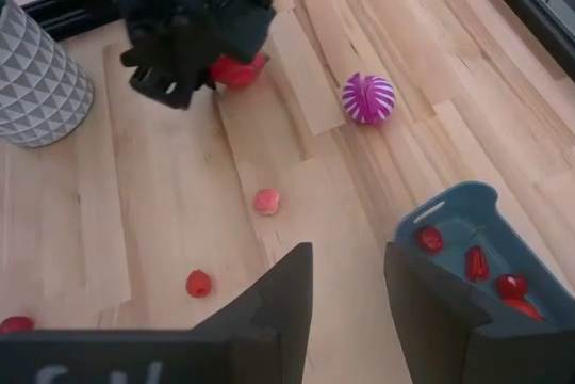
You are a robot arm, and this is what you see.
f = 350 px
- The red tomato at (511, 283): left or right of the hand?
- Right.
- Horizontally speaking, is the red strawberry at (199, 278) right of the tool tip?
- No.
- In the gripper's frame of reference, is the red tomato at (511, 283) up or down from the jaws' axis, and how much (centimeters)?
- Down 11.8 cm.
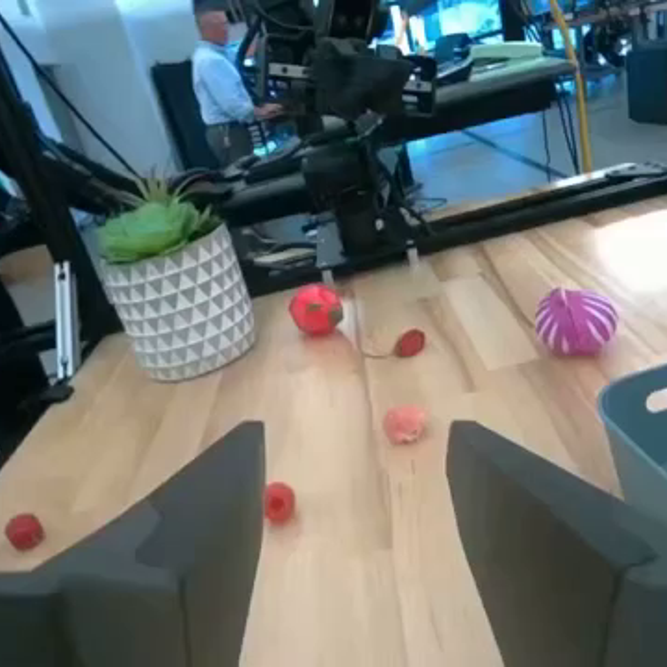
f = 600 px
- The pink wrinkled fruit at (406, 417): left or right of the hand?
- Right.
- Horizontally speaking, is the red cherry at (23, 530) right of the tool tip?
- No.
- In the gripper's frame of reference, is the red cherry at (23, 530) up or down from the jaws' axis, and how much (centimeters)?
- Down 21.4 cm.
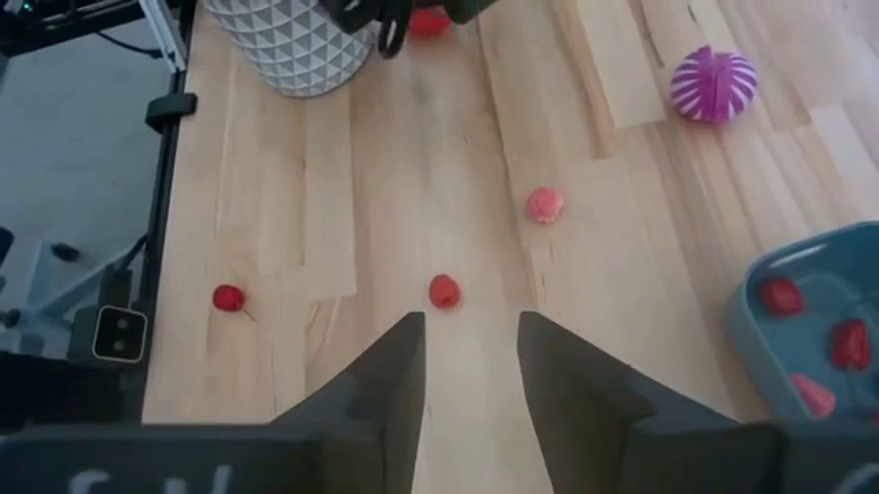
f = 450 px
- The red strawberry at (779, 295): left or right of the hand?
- Right.
